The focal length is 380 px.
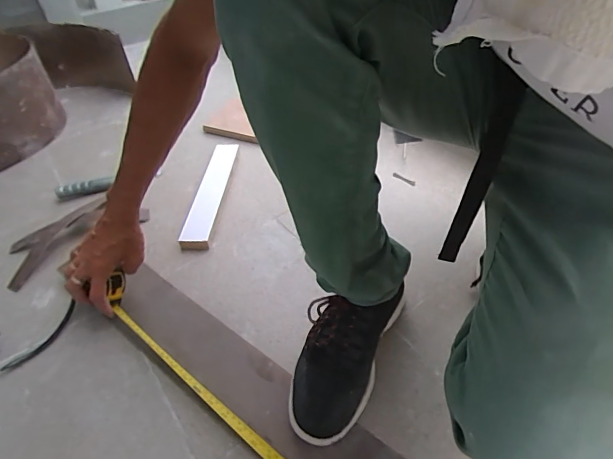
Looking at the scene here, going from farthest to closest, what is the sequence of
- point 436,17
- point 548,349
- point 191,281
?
point 191,281 → point 436,17 → point 548,349

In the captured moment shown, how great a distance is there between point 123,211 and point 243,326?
0.770ft

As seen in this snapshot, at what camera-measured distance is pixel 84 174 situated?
97.9cm

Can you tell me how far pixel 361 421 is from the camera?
0.46 metres

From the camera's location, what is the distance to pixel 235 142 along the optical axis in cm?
92.6

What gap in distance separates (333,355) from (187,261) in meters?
0.33

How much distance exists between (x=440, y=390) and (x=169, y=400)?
34.6 cm

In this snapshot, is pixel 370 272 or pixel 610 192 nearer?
pixel 610 192

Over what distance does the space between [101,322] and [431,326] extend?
498 mm

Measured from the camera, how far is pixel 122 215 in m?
0.53

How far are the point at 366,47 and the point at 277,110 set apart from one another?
7.3 centimetres

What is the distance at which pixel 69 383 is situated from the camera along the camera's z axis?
1.662 ft

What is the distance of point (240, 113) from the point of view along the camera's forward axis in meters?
1.00

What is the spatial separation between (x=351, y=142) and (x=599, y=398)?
9.35 inches

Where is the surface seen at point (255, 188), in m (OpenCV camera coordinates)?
(-0.108, -0.086, 0.809)

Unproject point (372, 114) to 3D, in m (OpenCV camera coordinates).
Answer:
(0.053, -0.092, 0.306)

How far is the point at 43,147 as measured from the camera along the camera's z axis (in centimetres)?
106.9

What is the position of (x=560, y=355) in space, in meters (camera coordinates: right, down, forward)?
(0.169, 0.084, 0.256)

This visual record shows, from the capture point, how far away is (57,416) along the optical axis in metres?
0.48

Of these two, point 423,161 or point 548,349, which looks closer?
point 548,349

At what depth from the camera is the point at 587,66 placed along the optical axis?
140mm

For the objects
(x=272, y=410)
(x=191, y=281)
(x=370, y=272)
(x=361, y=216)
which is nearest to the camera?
(x=361, y=216)
